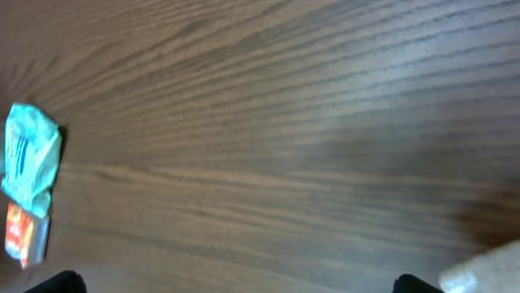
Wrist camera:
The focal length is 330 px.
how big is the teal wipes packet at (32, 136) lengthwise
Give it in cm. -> 12.3 cm
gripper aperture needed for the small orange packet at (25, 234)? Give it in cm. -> 5.1 cm
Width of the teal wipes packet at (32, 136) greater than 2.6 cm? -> yes
